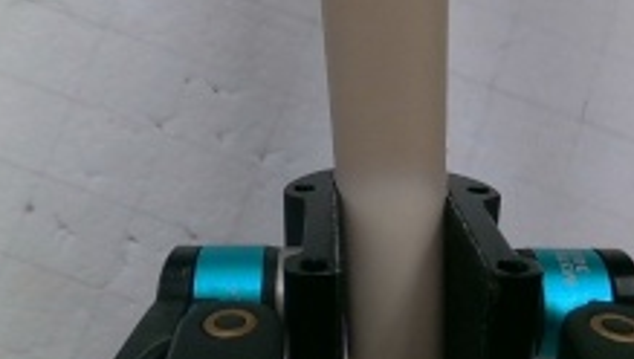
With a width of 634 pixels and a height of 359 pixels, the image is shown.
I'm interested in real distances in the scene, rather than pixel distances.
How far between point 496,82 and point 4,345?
0.131 m

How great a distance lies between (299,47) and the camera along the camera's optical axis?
155 mm

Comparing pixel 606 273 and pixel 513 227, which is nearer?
pixel 606 273

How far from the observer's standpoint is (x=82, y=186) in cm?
14.7

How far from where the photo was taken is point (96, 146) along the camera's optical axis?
14.9cm

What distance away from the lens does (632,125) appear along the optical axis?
155mm

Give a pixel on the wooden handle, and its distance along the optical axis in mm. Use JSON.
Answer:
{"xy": [377, 21], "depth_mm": 76}

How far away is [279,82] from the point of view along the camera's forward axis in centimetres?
15.3

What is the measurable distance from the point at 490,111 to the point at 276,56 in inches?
2.14

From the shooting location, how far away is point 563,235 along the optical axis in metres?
0.150

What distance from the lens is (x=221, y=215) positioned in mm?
147

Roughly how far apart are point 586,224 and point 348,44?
0.099 m

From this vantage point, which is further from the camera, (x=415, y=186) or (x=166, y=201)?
(x=166, y=201)

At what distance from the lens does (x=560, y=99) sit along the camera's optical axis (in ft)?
0.510

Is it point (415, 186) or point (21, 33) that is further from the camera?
point (21, 33)

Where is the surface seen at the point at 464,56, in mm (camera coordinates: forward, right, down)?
(156, 37, -31)

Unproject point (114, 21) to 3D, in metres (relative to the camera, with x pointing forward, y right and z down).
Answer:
(0.154, -0.049, -0.039)

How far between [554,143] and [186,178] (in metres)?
0.090
